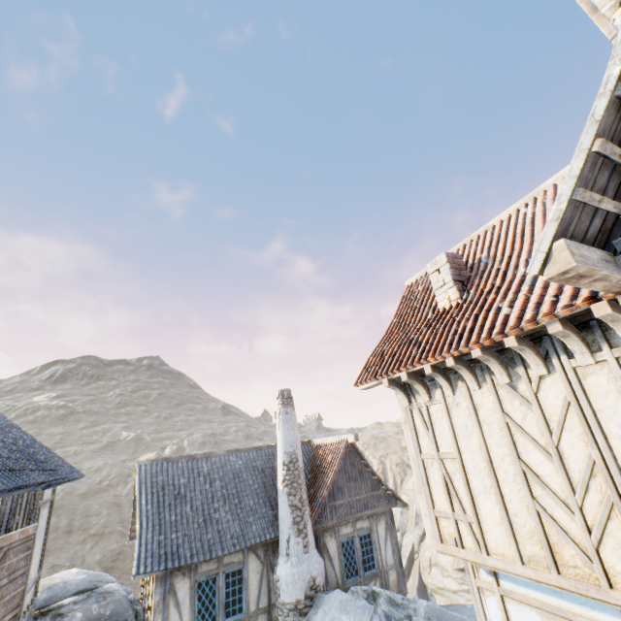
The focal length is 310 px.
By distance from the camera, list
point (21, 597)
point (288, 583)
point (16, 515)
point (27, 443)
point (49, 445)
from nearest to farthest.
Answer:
point (21, 597) < point (16, 515) < point (27, 443) < point (288, 583) < point (49, 445)

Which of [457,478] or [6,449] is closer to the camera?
[6,449]

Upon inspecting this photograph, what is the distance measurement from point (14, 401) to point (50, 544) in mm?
58715

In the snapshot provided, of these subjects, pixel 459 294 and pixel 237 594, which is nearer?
pixel 459 294

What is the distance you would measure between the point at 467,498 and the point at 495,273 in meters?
3.83

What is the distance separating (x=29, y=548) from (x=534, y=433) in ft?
25.4

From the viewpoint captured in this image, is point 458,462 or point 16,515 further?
point 16,515

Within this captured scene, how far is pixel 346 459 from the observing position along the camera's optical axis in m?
13.2

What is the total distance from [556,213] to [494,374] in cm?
291

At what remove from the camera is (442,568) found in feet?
94.0

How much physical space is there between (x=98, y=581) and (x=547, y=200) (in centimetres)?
1755

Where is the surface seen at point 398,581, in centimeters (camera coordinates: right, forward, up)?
(349, 1234, -1077)

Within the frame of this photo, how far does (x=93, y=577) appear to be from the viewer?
36.6ft

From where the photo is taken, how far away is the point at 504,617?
191 inches

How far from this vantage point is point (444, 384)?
5348 millimetres

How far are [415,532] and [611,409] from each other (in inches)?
1532

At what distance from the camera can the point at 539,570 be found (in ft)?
12.9

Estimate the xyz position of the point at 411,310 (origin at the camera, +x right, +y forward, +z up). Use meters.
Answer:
(2.44, 7.47, -0.01)

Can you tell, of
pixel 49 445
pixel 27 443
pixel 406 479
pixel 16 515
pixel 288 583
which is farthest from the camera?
pixel 49 445

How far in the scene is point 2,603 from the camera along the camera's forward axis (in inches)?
168

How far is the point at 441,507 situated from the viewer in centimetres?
537

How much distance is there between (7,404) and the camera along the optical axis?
68750 millimetres

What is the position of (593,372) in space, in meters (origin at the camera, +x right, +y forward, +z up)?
(3.30, 3.62, -0.72)
